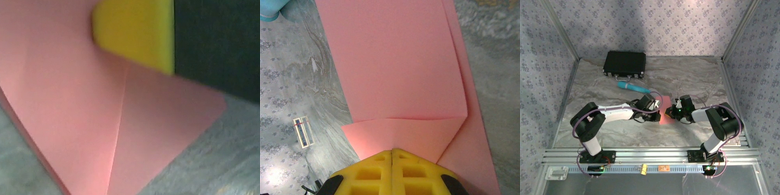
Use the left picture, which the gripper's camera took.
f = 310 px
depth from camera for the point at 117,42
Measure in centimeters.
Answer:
10.9 centimeters.
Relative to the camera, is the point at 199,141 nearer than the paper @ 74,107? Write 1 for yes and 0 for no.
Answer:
0
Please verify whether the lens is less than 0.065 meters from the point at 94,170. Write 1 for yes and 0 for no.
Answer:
0
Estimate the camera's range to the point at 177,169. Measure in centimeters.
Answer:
15.4 centimeters.
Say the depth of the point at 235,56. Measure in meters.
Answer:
0.090 meters.
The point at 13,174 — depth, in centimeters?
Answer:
10.9 centimeters.
